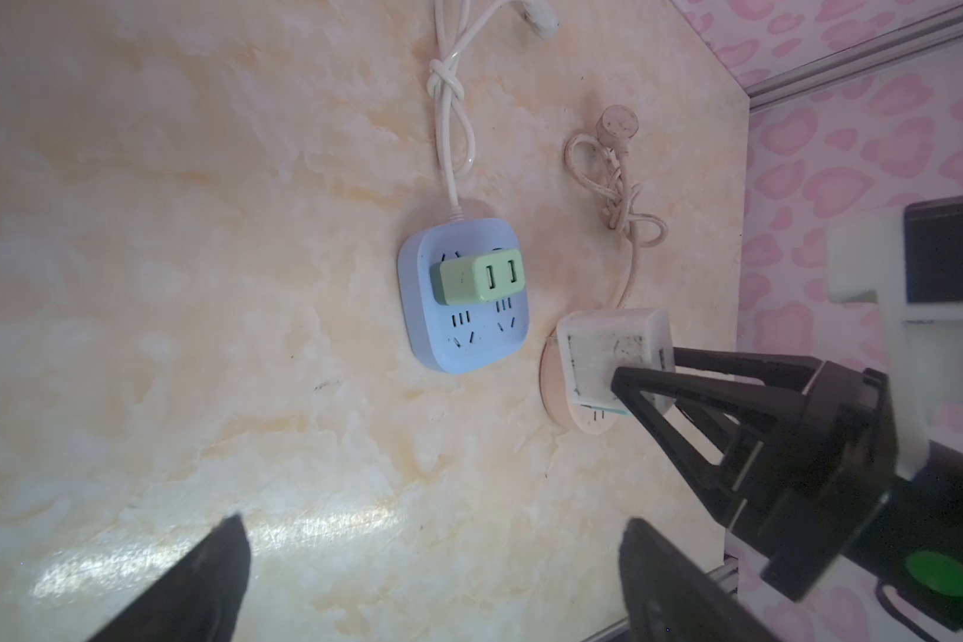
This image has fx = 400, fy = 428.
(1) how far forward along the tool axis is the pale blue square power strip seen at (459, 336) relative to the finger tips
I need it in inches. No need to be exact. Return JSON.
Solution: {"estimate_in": 7}
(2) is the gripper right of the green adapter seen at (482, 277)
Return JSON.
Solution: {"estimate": false}
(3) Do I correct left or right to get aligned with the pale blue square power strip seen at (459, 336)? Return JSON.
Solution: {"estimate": "right"}
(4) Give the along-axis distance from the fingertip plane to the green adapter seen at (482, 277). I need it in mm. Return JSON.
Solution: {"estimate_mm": 149}
